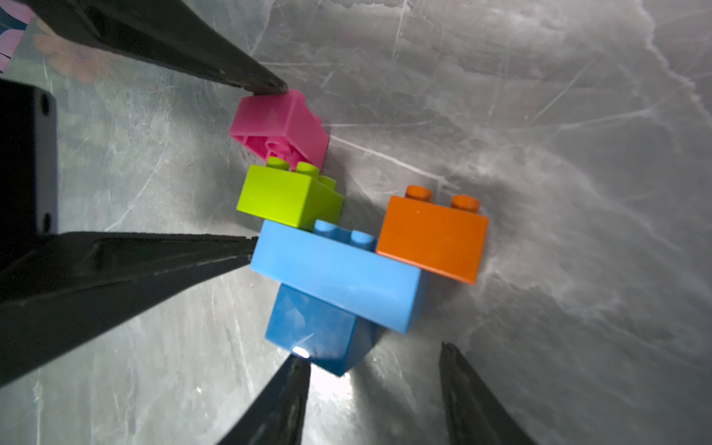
Is the 1cm finger gap wide enough to fit the lime brick at pixel <293, 198>?
Options: No | Yes
Answer:
No
To move the lime brick at pixel <293, 198> onto the spot where the orange brick at pixel <431, 235> is, which way and how far in camera left/right, up/down and forward/back?
Options: right: 4.6cm, down: 1.1cm, back: 1.7cm | left: 4.6cm, down: 1.1cm, back: 1.7cm
Answer:
right: 4.6cm, down: 1.1cm, back: 1.7cm
